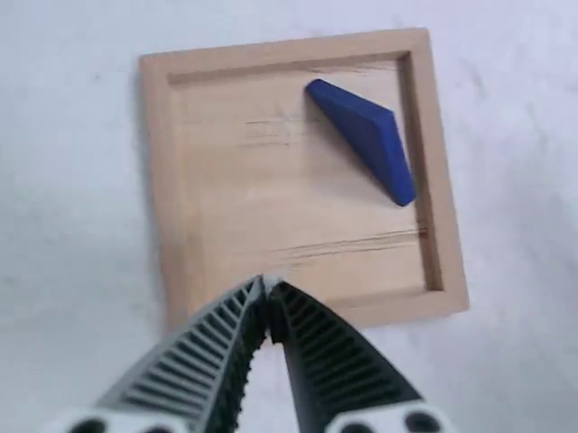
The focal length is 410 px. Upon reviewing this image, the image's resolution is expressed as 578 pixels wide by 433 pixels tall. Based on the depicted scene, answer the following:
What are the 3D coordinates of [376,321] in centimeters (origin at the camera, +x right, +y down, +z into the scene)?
(3.6, 4.3, 16.7)

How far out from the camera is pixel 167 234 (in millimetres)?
164

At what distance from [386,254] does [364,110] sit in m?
0.060

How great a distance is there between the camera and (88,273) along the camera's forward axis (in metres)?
0.160

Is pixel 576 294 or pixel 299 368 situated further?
pixel 576 294

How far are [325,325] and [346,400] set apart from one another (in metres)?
0.024

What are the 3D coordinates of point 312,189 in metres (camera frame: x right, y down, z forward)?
(0.010, -0.011, 0.170)

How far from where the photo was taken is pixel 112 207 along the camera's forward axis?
163 millimetres

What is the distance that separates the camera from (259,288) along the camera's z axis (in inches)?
4.80

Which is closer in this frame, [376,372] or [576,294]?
[376,372]

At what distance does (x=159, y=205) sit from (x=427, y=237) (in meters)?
0.111

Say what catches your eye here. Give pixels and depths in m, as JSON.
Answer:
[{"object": "tray", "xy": [155, 180], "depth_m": 0.165}]

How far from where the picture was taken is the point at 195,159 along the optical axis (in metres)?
0.167

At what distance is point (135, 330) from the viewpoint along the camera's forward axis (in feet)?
0.525

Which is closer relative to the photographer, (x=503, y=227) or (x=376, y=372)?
(x=376, y=372)

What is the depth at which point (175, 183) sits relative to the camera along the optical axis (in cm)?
16.5

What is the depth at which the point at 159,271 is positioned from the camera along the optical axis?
162mm

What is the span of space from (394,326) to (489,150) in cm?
8.6
